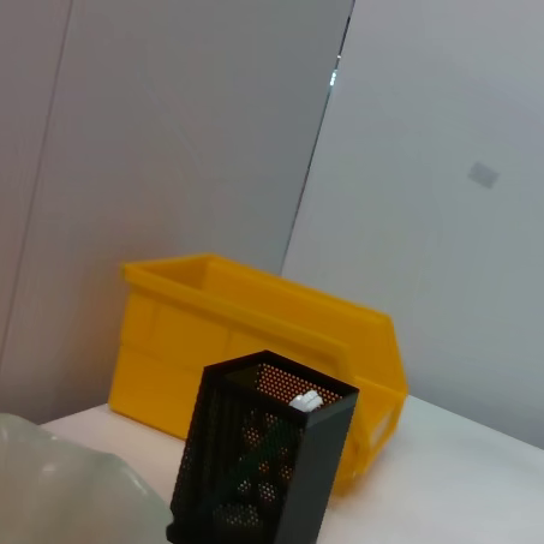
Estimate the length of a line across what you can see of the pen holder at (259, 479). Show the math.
True size ≈ 9.5 cm
Edge pixels: (185, 445), (331, 487)
Size in the image = √((331 − 185)² + (487 − 445)²) = 152 px
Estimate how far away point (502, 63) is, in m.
0.797
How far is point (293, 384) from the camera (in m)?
0.472
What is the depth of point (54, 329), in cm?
56.2
